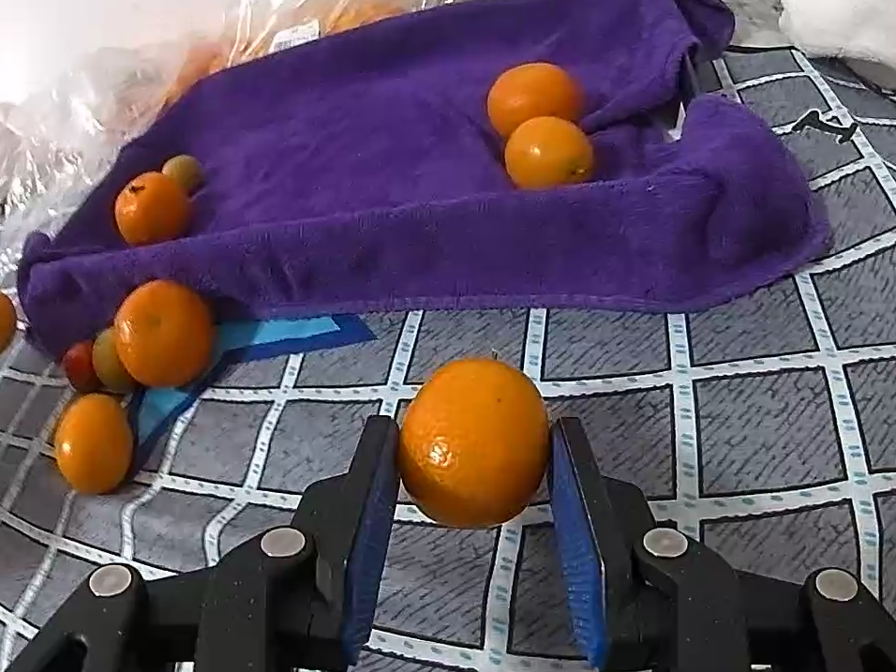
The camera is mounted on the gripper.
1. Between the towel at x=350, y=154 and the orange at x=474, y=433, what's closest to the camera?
the orange
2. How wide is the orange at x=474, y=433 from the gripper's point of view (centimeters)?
around 2.9 centimeters
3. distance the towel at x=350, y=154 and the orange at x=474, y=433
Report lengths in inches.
around 8.2 inches
